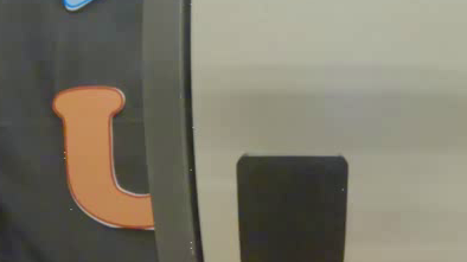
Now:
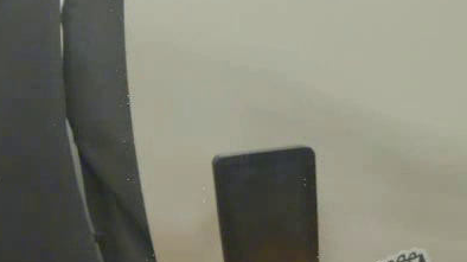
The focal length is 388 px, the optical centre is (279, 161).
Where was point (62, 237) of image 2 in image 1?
out of view
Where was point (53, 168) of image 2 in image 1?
out of view
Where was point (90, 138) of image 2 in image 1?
out of view
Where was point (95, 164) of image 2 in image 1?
out of view
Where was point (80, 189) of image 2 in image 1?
out of view
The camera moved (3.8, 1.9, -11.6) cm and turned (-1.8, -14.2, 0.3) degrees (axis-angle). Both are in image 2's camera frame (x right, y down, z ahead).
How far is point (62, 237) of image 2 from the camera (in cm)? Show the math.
Same point in image 1: out of view, so can't triangulate
Depth: about 102.3 cm
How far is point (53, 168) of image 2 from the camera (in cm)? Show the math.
Same point in image 1: out of view, so can't triangulate
Depth: about 100.6 cm
